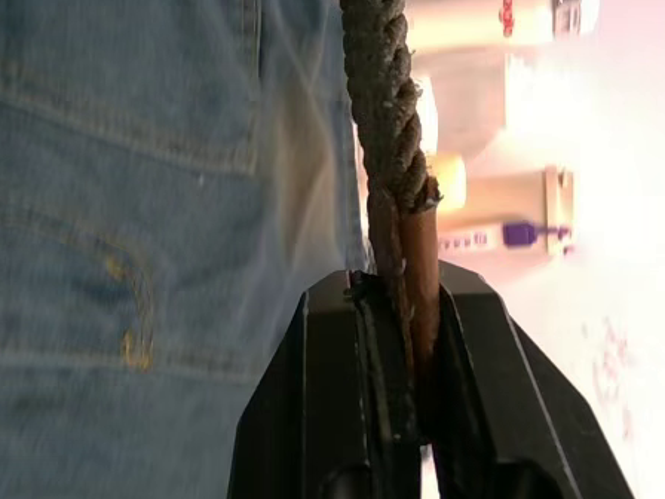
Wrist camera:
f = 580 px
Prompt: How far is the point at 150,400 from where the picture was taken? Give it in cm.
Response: Roughly 21.9 cm from the viewpoint.

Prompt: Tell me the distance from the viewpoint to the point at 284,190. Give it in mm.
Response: About 331 mm.

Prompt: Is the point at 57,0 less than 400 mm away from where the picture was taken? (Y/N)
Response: Y

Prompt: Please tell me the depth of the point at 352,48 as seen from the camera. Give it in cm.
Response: Its depth is about 7.5 cm.

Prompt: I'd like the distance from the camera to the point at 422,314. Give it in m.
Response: The camera is 0.071 m from the point at 422,314.

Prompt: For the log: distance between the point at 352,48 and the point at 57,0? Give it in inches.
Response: Around 6.0 in, point to point.

